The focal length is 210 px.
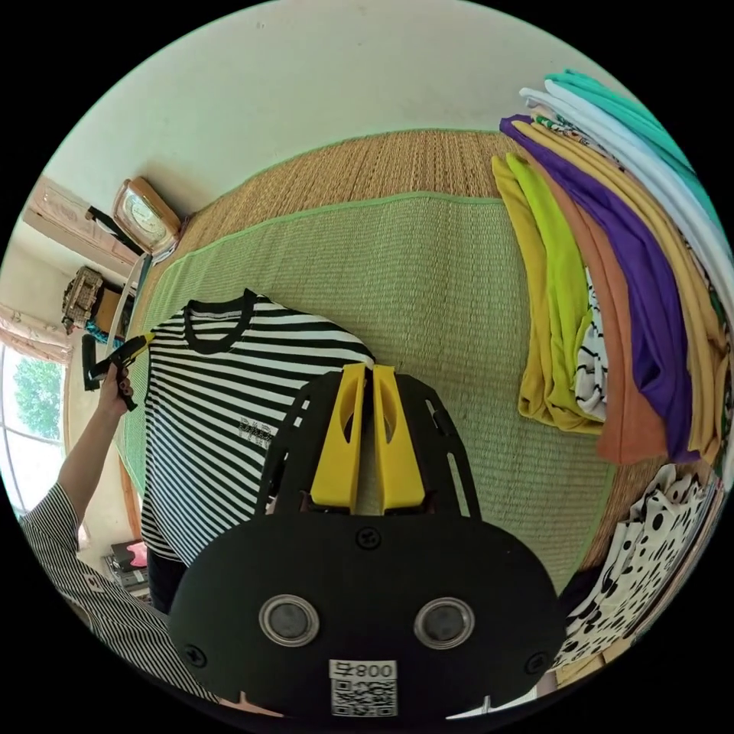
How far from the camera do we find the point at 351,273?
0.771 ft

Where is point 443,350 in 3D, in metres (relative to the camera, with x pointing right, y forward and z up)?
(0.067, 0.190, 0.019)

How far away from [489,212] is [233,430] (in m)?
0.432

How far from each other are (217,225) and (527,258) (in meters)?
0.667

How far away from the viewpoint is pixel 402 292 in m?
0.211

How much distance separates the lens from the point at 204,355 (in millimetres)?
300

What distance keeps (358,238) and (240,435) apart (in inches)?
11.73

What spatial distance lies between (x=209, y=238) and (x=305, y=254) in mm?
390

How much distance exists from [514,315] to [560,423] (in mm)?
106

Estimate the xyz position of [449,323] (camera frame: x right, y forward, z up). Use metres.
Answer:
(0.074, 0.192, 0.044)

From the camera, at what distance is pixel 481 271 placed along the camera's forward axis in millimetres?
189

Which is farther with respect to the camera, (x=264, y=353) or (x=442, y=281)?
(x=264, y=353)

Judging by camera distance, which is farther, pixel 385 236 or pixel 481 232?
pixel 385 236

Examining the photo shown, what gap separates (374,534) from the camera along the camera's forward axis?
4.6 centimetres

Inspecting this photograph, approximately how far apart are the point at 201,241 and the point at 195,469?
56.3 centimetres

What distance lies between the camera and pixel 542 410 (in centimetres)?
14.1

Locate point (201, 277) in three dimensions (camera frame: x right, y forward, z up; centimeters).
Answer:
(-37.9, 36.3, 20.7)

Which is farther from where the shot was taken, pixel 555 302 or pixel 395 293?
pixel 395 293

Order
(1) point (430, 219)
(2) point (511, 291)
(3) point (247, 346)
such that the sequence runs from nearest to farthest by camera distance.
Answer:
(2) point (511, 291) → (1) point (430, 219) → (3) point (247, 346)

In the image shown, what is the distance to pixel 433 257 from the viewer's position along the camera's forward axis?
206 mm

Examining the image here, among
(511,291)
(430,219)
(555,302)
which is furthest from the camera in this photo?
(430,219)

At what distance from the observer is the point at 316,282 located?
0.817 ft

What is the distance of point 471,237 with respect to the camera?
0.198 m
